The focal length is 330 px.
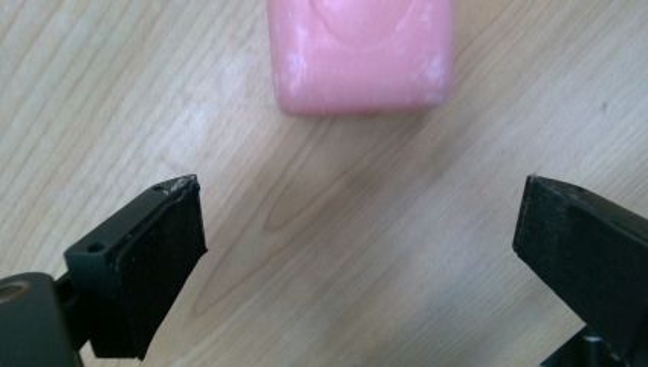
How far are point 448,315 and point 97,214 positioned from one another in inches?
5.98

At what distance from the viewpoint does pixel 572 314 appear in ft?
0.450

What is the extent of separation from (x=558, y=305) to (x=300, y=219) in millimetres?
113

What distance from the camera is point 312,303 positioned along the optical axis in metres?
0.141

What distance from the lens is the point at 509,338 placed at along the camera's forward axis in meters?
0.141

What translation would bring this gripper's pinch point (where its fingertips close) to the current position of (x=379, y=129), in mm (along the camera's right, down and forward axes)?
(11, -22, 12)

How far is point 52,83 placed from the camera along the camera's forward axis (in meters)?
0.124

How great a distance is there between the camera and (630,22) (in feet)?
0.373

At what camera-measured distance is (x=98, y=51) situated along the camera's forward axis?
12.1 centimetres

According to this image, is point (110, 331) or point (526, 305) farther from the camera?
point (526, 305)

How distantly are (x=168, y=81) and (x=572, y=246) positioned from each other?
5.27 inches

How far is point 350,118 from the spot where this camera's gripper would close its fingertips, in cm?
2.9

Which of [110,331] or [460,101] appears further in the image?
[460,101]

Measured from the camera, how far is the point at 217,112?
0.408 ft

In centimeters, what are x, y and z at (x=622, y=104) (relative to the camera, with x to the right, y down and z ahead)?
(10.7, -2.8, 11.8)

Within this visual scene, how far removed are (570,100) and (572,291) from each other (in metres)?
0.078

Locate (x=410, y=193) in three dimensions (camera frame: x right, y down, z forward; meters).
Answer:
(0.033, 0.004, 0.128)

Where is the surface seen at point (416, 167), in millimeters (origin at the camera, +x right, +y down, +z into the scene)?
(35, -6, 126)

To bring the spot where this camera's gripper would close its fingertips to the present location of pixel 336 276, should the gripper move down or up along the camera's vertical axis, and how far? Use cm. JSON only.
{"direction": "down", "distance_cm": 3.6}

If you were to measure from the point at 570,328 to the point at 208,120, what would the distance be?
0.171 m

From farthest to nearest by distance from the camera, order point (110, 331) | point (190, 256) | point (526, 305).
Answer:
point (526, 305)
point (190, 256)
point (110, 331)

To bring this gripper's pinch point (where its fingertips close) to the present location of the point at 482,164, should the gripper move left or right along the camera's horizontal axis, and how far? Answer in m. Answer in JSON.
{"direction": "right", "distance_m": 0.050}

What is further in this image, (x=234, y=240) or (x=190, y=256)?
(x=234, y=240)

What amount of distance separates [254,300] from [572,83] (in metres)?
0.148

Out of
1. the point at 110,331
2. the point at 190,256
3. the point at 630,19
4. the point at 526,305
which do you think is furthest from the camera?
the point at 526,305

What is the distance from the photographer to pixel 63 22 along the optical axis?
0.119m

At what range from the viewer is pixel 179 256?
3.13 inches
